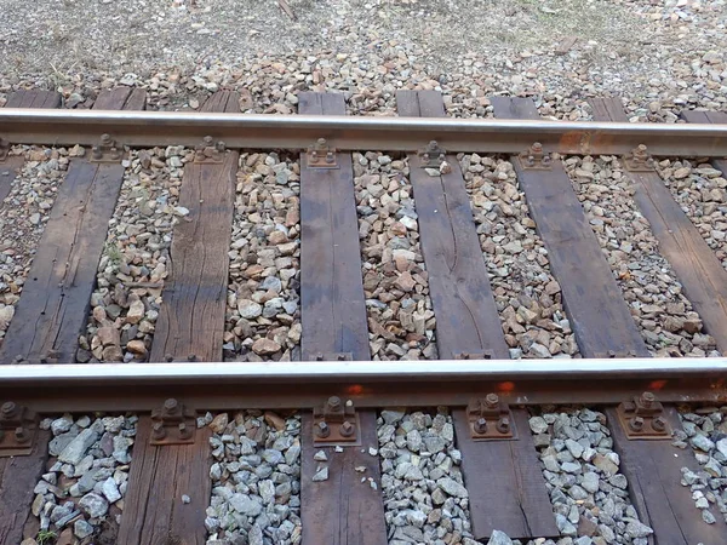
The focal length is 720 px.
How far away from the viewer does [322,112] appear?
4.50 metres

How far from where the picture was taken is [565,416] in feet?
9.38

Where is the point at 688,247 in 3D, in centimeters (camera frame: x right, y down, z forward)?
(168, -13, 372)

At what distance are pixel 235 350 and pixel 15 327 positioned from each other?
3.04ft

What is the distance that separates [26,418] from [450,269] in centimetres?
192

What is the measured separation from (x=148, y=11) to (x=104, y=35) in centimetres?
50

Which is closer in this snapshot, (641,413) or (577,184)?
(641,413)

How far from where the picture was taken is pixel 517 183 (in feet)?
13.3

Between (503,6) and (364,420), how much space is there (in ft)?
14.3

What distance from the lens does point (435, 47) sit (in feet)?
17.4

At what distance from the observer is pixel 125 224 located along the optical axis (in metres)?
3.56

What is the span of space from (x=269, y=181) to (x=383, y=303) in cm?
108

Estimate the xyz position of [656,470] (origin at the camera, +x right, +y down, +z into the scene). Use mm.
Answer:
(1098, 743, 2699)

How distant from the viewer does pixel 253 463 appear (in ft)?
8.56

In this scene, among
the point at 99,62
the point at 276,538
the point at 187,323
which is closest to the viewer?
the point at 276,538

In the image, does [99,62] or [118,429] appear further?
[99,62]

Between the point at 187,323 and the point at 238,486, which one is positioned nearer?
the point at 238,486

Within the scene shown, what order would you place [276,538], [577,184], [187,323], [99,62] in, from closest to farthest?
[276,538], [187,323], [577,184], [99,62]

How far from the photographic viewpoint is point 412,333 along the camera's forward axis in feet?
10.3

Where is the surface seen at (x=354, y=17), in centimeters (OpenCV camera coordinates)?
(-7, -198, 559)

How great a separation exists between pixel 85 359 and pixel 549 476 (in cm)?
188

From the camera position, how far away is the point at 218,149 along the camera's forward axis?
13.2 ft

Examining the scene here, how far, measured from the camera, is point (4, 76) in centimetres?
462
